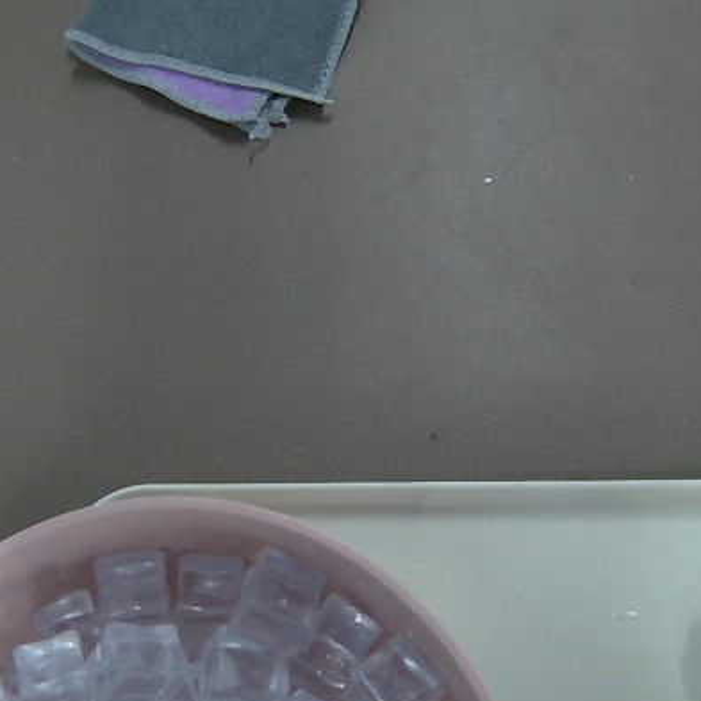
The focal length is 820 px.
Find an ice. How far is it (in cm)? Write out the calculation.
Location: (131, 578)
Edge pixels: (128, 551), (135, 620)
Size in the image = √((135 - 128)² + (620 - 551)²) = 69 px
Actual size ≈ 2.2 cm
Distance = focal length · actual size / size in the image = 820 · 2.2 / 69 = 26.1 cm
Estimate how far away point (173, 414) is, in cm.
35.5
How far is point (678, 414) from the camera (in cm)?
33.3
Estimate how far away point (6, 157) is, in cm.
40.2
